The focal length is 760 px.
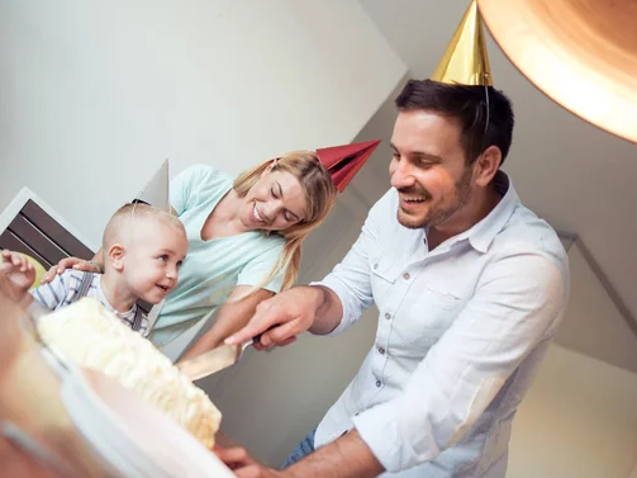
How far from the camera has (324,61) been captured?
1.37 metres

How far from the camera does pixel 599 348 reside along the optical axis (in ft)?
5.25

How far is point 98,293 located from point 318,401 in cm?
57

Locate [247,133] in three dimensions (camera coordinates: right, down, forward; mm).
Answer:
(-114, -169, 1224)

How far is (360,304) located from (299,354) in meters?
0.28

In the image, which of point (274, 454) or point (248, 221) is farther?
point (274, 454)

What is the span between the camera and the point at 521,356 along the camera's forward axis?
2.86 ft

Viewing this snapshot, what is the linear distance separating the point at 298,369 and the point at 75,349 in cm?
78

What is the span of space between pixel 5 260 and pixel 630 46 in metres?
0.74

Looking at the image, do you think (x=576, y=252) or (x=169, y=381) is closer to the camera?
(x=169, y=381)

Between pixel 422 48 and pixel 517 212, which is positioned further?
pixel 422 48

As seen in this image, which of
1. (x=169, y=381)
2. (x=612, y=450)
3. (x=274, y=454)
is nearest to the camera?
(x=169, y=381)

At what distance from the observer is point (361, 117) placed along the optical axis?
1383 mm

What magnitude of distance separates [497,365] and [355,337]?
61 cm

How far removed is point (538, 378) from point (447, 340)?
3.07 ft

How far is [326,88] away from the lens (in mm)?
1366

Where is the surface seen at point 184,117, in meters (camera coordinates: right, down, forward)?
(-0.20, -0.18, 1.16)

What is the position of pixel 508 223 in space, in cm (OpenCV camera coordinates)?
(25, -2, 97)

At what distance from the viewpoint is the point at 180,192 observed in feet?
3.53

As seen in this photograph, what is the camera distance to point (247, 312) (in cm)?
104

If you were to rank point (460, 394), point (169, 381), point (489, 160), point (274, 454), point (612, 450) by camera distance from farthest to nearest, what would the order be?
point (612, 450) → point (274, 454) → point (489, 160) → point (460, 394) → point (169, 381)

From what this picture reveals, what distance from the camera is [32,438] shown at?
422 mm

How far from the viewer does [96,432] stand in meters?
0.46
